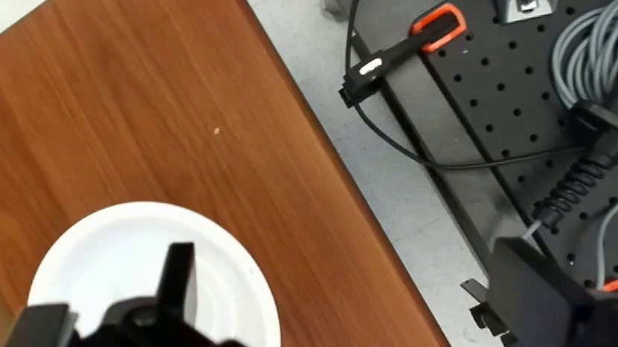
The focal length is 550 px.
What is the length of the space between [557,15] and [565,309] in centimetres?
42.2

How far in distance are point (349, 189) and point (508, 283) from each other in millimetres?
316

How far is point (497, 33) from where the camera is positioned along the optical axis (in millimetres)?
494

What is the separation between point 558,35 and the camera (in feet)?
1.610

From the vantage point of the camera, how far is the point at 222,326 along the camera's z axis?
1.553 ft

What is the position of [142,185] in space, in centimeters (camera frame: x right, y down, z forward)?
(-15.2, 1.1, 48.6)

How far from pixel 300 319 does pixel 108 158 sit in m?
0.227

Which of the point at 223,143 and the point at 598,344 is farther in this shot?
the point at 223,143

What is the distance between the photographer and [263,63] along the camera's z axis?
1.567ft

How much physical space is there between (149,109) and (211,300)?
7.14 inches

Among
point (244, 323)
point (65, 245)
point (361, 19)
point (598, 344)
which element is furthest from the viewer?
point (361, 19)

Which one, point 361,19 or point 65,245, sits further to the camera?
point 361,19

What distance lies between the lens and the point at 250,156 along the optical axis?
47.7 cm

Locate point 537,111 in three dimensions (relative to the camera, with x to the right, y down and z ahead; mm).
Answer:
(193, -53, 492)

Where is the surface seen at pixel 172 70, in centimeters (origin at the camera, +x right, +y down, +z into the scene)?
(-12.3, -9.3, 48.5)

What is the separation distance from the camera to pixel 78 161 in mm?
492

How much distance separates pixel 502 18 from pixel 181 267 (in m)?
0.437

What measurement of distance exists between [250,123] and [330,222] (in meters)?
0.110

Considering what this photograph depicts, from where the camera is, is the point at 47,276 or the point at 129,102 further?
the point at 129,102

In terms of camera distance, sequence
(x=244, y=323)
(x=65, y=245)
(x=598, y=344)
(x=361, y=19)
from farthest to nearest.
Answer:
1. (x=361, y=19)
2. (x=244, y=323)
3. (x=65, y=245)
4. (x=598, y=344)

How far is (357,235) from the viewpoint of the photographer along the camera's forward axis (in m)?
0.468

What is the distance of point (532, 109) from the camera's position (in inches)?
19.37

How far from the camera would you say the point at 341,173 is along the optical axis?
473mm
